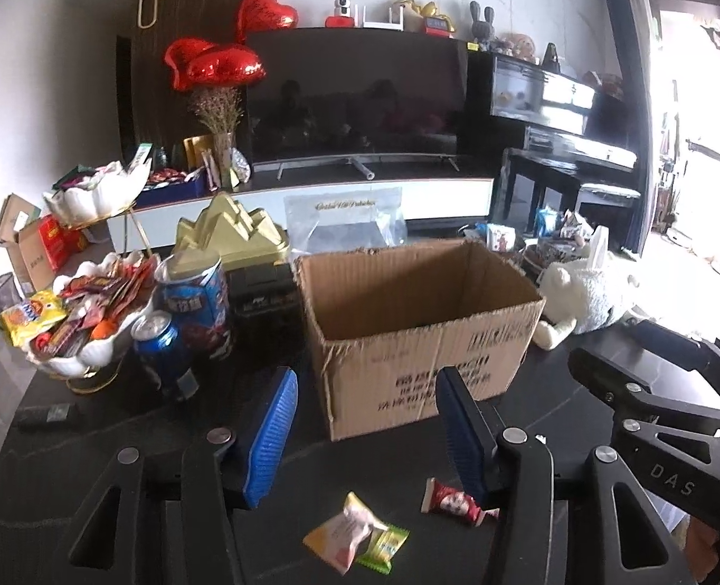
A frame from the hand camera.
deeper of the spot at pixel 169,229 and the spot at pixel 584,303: The spot at pixel 169,229.
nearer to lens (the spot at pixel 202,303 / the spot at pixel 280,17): The spot at pixel 202,303.
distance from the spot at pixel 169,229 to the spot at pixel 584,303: 151.3 centimeters.
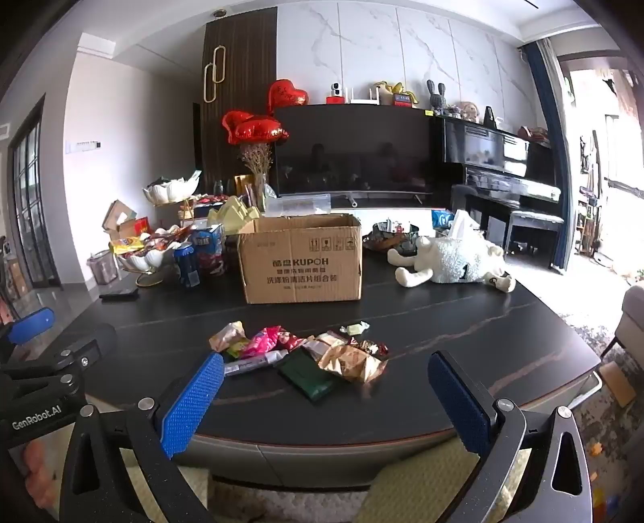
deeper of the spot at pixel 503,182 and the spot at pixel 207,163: The spot at pixel 207,163.
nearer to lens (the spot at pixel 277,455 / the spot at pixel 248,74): The spot at pixel 277,455.
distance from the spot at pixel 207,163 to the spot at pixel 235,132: 53.2 centimeters.
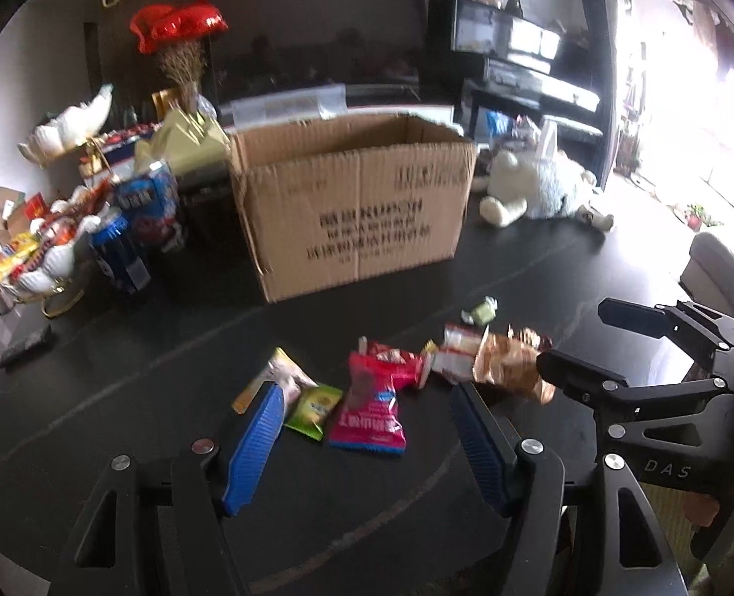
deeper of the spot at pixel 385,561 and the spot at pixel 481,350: The spot at pixel 481,350.
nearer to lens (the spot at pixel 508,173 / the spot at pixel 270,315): The spot at pixel 270,315.
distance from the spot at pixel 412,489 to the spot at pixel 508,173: 47.3 centimeters.
